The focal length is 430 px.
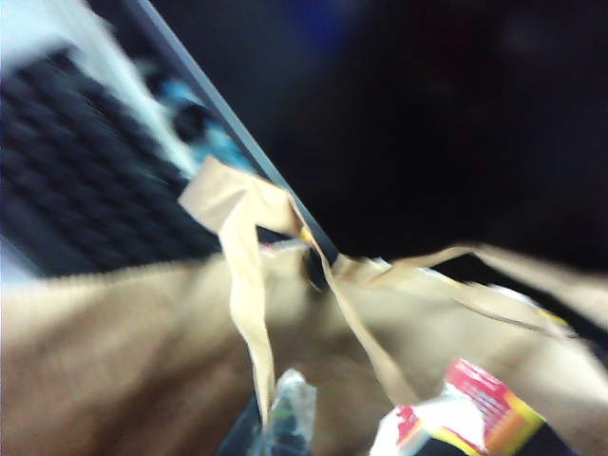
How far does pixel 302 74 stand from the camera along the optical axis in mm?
255

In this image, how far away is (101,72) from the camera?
1.221 ft

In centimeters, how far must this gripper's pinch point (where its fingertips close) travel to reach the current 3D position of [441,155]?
19.1

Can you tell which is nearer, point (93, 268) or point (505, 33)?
point (505, 33)

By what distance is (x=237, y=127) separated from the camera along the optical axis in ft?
0.98

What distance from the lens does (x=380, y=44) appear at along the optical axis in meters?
0.23

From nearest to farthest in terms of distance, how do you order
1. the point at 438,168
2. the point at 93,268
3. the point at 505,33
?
1. the point at 505,33
2. the point at 438,168
3. the point at 93,268

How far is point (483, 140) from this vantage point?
23.4cm

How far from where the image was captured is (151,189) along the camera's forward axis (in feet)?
1.17

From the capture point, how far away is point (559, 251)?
0.26 m

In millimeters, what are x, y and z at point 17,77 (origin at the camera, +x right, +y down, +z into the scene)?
(-208, -106, 309)

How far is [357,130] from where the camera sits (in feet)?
0.86

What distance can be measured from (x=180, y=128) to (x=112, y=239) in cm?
12.4

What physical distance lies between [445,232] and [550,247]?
6.0cm

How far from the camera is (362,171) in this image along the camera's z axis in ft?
0.91

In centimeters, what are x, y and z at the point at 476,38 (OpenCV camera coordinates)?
(7.9, -8.9, 20.7)

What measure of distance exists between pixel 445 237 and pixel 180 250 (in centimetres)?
21.2

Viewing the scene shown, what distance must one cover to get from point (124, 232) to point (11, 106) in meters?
0.11

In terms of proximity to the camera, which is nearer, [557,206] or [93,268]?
[557,206]

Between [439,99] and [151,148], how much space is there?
243 millimetres

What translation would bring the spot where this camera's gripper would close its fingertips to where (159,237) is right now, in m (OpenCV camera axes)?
(-0.113, -0.029, 0.255)

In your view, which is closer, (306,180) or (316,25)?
(316,25)

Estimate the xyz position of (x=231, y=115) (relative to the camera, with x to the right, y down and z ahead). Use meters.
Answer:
(-0.053, -0.076, 0.295)

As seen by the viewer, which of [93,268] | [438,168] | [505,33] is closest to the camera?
[505,33]

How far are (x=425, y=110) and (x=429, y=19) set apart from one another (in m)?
0.05

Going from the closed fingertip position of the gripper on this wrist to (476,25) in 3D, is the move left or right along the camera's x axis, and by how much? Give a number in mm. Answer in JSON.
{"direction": "right", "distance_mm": 87}
